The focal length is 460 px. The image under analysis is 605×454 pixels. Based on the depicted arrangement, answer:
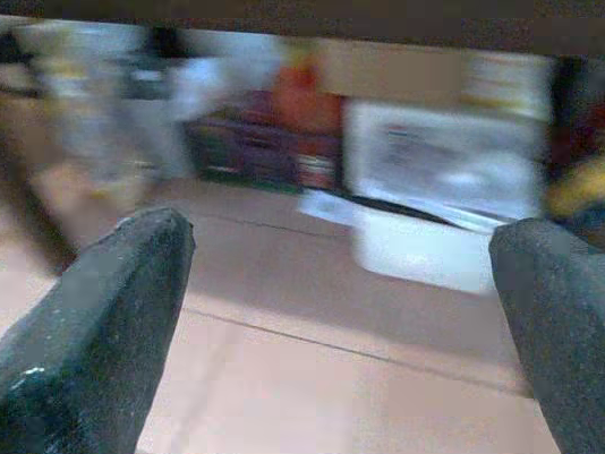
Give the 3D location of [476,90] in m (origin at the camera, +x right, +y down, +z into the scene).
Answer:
(0.355, -0.279, 0.913)

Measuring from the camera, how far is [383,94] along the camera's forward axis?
94.0 centimetres

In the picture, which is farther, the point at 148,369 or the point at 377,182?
the point at 377,182

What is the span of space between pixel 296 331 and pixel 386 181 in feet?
1.124

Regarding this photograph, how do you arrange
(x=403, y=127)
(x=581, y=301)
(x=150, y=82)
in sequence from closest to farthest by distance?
(x=581, y=301), (x=403, y=127), (x=150, y=82)

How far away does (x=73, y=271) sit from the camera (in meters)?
0.073

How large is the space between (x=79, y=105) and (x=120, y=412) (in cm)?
103.0

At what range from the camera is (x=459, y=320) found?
2.917ft

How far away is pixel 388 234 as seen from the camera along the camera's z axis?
0.870 metres

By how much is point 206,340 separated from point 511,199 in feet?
2.056

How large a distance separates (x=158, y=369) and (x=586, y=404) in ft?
0.230

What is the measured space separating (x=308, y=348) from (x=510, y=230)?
825mm

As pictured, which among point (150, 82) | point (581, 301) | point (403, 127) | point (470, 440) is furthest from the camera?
point (150, 82)

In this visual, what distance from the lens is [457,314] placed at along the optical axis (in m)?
0.898

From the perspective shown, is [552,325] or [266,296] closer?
[552,325]

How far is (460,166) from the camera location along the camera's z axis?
0.823 meters

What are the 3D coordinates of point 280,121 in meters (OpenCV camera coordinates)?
(-0.050, -0.248, 1.077)

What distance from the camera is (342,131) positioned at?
1.051 meters

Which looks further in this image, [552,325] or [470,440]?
[470,440]

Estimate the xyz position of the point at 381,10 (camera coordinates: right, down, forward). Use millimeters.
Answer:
(70, -191, 396)

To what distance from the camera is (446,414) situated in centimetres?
77.9

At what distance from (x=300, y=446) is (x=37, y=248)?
0.665 m

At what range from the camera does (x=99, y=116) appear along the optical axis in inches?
38.09
